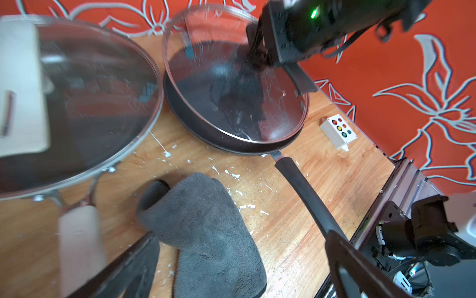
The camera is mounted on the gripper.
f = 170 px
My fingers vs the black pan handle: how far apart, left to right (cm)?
right by 7.7
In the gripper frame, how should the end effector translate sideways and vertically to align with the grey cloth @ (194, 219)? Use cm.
left by 6.3, then down by 10.0
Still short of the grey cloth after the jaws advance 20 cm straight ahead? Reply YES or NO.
NO
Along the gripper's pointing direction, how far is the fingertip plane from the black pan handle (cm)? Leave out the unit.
18.0
